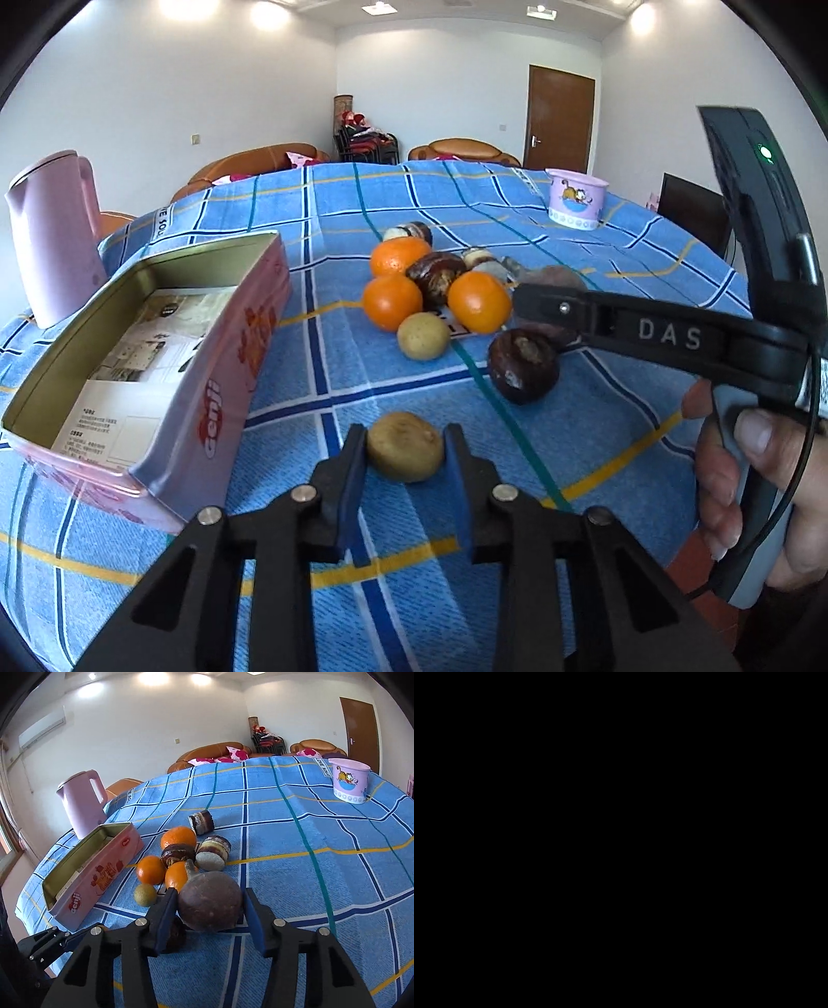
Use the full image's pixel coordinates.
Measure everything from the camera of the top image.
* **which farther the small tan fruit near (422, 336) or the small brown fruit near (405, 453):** the small tan fruit
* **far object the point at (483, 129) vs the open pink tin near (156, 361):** the point at (483, 129)
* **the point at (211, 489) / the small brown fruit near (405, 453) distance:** 7.5 cm
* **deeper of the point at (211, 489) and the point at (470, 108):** the point at (470, 108)
